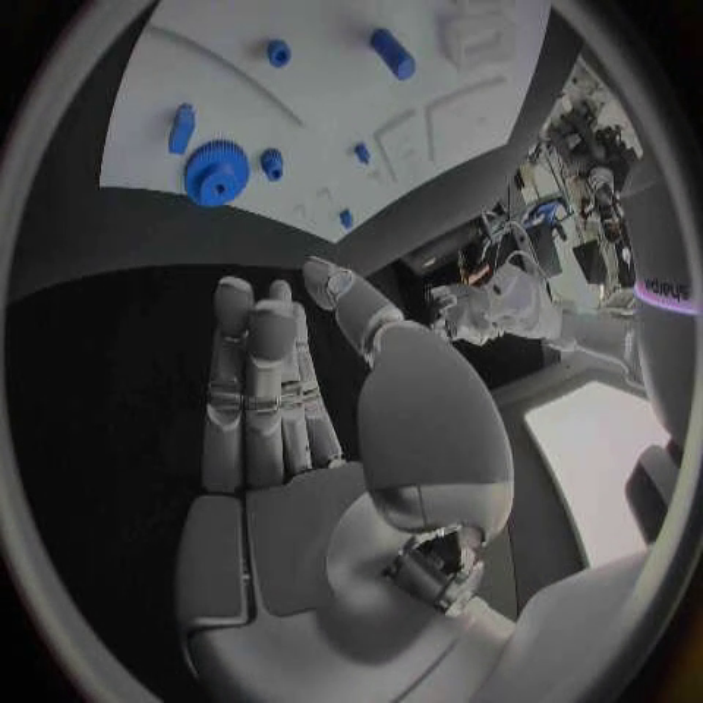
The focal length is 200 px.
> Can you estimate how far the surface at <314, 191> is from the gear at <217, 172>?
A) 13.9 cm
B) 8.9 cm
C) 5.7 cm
A) 13.9 cm
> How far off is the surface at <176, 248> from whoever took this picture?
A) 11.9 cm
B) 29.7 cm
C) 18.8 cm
C) 18.8 cm
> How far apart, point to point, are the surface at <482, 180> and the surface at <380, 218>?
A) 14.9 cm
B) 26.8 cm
B) 26.8 cm
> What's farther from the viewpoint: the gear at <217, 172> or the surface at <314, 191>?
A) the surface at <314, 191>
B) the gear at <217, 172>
A) the surface at <314, 191>
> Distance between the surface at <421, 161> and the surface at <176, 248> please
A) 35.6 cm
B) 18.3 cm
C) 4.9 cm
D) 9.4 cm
A) 35.6 cm
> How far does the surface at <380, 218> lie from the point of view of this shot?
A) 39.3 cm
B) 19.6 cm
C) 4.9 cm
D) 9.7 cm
A) 39.3 cm
